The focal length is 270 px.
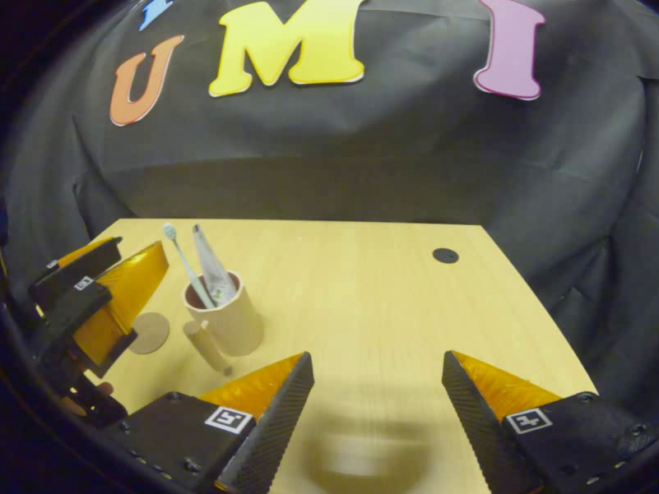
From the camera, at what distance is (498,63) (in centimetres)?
31.1

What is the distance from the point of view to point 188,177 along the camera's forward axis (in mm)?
590

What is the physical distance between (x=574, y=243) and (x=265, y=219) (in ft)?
2.768

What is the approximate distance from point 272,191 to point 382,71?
15.29 inches

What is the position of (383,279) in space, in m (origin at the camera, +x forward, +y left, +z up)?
(0.450, -0.093, -0.065)

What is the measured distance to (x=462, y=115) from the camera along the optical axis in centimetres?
41.8

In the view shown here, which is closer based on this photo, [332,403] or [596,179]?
[332,403]

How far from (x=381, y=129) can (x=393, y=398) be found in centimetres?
52.0

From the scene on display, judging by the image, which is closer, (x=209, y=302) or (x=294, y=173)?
(x=209, y=302)

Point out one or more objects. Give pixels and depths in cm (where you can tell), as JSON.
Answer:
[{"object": "cup", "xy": [229, 322], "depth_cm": 28.7}, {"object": "coaster", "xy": [148, 332]}]

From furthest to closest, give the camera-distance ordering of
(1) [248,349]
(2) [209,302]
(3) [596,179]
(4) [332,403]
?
(3) [596,179] > (1) [248,349] > (2) [209,302] > (4) [332,403]

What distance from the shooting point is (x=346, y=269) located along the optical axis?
483 millimetres

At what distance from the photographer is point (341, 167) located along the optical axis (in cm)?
54.8

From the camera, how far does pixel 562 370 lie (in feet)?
0.721

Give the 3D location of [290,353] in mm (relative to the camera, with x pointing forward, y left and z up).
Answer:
(322, 58, -158)

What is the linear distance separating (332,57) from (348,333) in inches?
22.39

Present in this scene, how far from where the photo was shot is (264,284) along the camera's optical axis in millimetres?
450

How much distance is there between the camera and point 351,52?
15.26 inches
